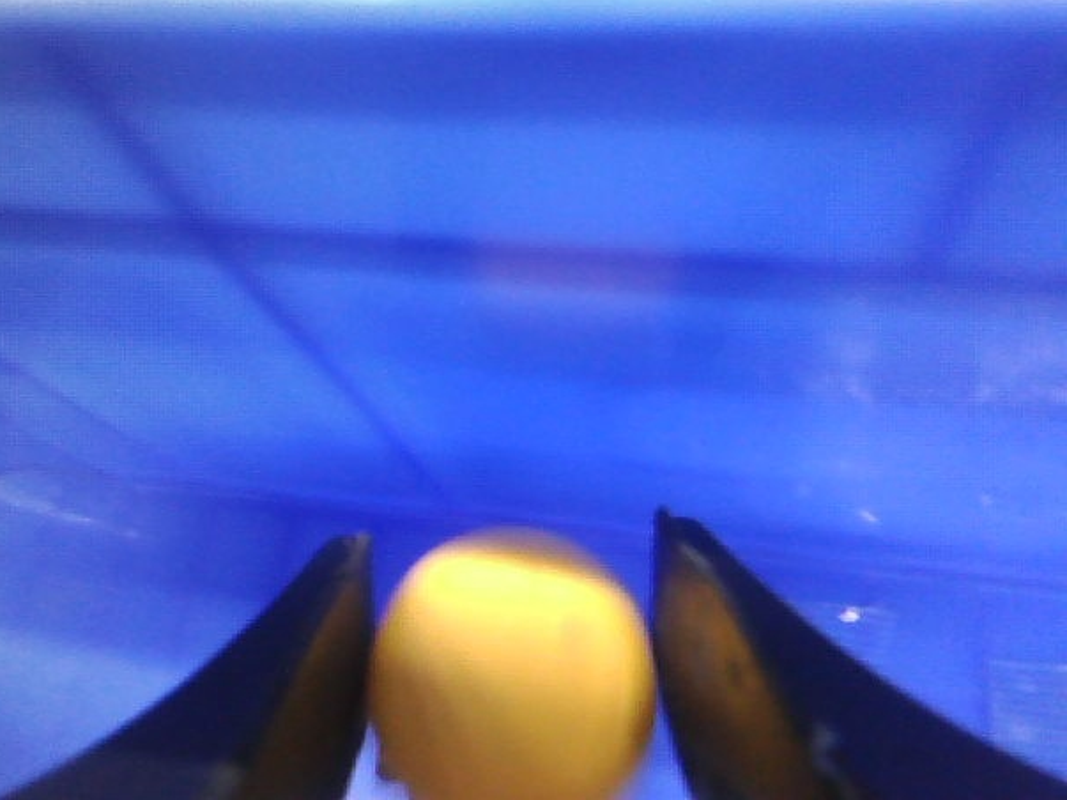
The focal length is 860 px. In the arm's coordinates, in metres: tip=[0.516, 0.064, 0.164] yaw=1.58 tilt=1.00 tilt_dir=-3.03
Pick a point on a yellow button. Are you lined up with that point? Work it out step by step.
Yellow button: pixel (515, 659)
Going straight down, the gripper lands at: (512, 592)
Gap right in the image ≈ 0.002 m
Gap up in the image ≈ -0.012 m
Image right, in the arm's axes = (cos(yaw), sin(yaw)) = (cos(1.58), sin(1.58)) = (-0.009, 1.000)
Image up, in the arm's axes = (-sin(yaw), cos(yaw)) = (-1.000, -0.009)
Move = gap right * image right + gap up * image up = 0.002 * (-0.009, 1.000) + (-0.012) * (-1.000, -0.009) = (0.012, 0.002) m
Goal = tip + move = (0.516, 0.064) + (0.012, 0.002) = (0.528, 0.066) m
Length of the move = sqrt(0.012^2 + 0.002^2) = 0.012 m
Lined up (within 0.02 m)? 0.012 < 0.02, so yes
